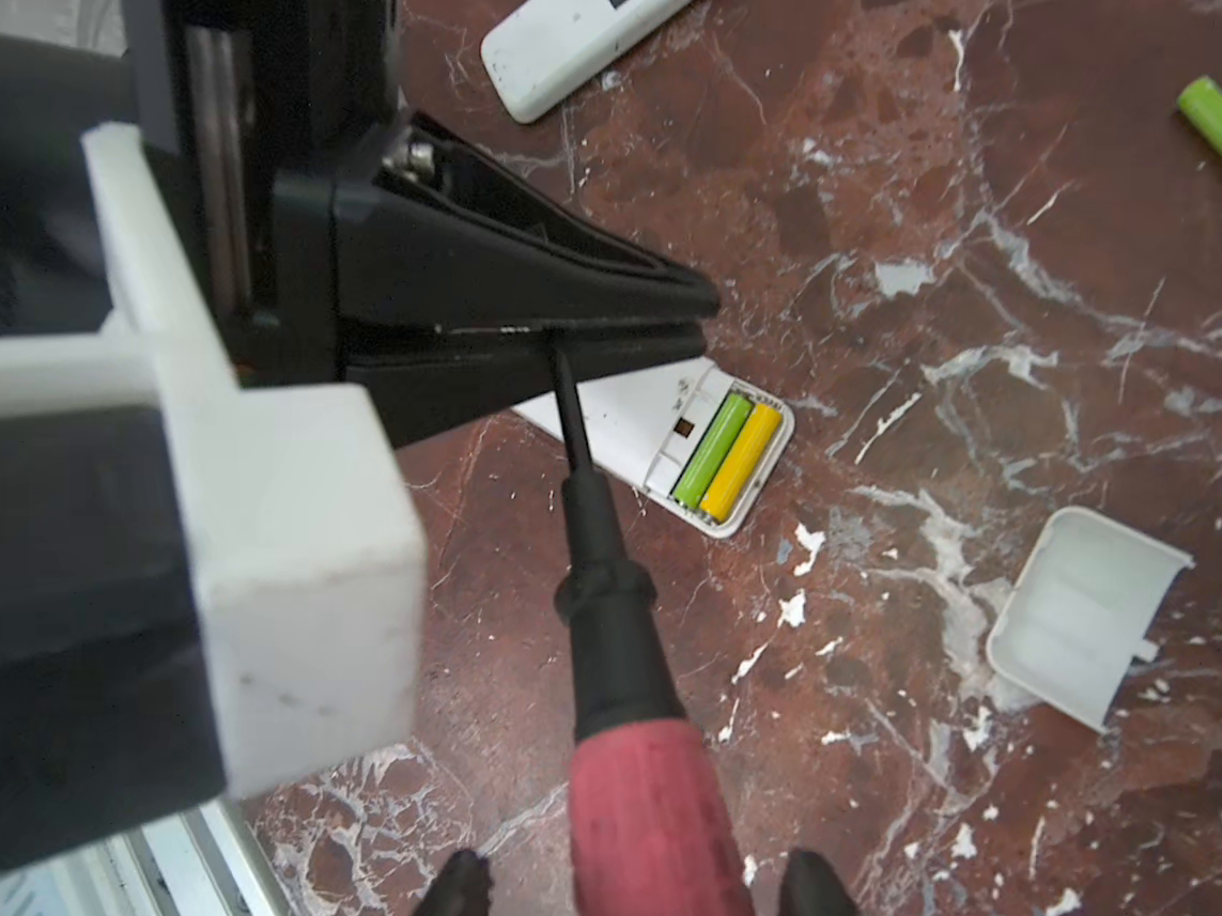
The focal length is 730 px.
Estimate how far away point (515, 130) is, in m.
0.364
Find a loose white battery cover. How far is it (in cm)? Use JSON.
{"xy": [1080, 614], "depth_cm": 22.4}
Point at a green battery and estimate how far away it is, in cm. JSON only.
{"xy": [712, 454], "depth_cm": 26.8}
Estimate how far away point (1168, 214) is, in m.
0.247
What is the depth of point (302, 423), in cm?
7.5
